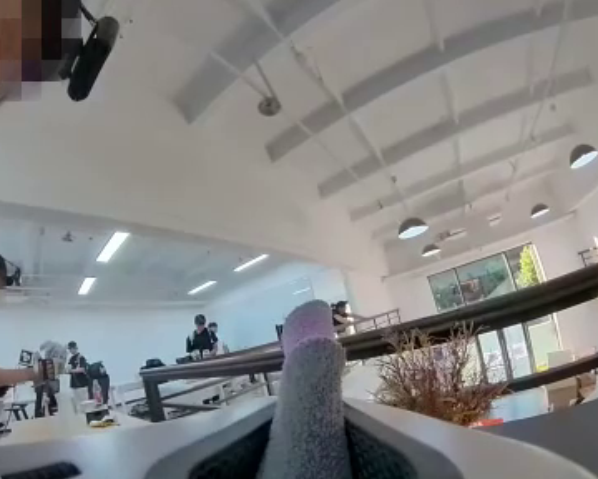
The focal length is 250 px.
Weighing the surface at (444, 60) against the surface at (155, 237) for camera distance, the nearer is the surface at (155, 237).
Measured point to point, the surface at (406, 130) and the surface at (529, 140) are 3.0m apart.
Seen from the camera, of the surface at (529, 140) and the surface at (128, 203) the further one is the surface at (529, 140).
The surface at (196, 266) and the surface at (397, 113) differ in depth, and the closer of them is the surface at (397, 113).
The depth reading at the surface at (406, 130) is 4.1m.
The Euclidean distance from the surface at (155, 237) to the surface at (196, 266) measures 4.6m.
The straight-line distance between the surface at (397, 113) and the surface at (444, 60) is 1.1m.
